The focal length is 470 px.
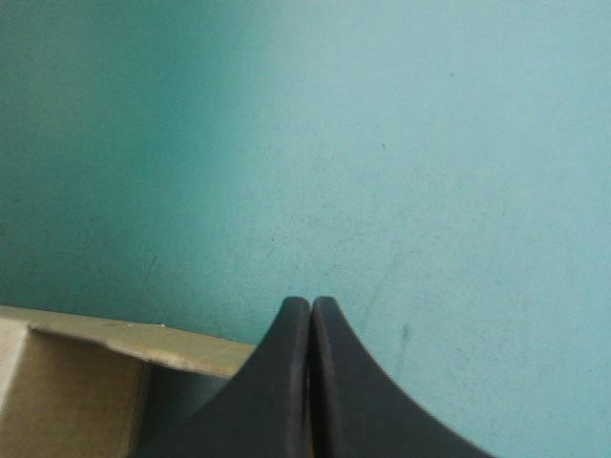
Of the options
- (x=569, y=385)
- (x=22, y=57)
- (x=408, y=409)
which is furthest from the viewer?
(x=22, y=57)

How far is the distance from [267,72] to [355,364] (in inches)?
13.69

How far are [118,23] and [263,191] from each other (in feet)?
0.651

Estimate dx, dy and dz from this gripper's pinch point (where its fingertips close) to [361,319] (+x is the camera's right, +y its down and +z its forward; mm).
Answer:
(41, 50, 225)

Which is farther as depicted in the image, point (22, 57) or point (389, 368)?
point (22, 57)

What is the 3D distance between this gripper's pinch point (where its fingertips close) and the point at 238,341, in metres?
0.233

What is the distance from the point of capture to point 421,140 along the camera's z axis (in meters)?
0.386

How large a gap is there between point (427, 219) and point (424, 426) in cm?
31.1

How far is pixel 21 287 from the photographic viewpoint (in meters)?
0.348

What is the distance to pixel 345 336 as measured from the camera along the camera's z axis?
0.097 metres

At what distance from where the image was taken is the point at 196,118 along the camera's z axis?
1.272 feet

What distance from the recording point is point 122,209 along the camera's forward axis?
1.200 ft

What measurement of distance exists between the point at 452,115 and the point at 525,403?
0.733 ft

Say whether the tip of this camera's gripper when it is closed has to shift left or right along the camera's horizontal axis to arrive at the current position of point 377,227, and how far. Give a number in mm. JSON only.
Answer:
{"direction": "right", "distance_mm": 55}

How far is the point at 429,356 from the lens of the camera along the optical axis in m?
0.341

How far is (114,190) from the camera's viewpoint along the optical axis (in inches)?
14.56

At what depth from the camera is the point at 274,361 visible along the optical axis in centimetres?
8.7

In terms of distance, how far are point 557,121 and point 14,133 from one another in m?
0.441

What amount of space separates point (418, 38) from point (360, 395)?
0.390 m

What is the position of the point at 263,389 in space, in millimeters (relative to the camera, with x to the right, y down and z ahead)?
(-7, 30, 77)

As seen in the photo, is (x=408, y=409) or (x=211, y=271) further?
(x=211, y=271)

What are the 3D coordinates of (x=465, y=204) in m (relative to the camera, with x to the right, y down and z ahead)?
(0.127, -0.002, 0.372)

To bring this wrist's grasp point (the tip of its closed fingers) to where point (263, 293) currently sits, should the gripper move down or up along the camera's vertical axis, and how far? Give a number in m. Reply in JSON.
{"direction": "down", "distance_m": 0.032}

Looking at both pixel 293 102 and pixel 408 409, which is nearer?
pixel 408 409

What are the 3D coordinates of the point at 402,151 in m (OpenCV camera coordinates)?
(0.080, -0.045, 0.383)

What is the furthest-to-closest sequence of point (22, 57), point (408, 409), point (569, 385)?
point (22, 57) > point (569, 385) > point (408, 409)

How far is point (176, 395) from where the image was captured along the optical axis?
32.9 centimetres
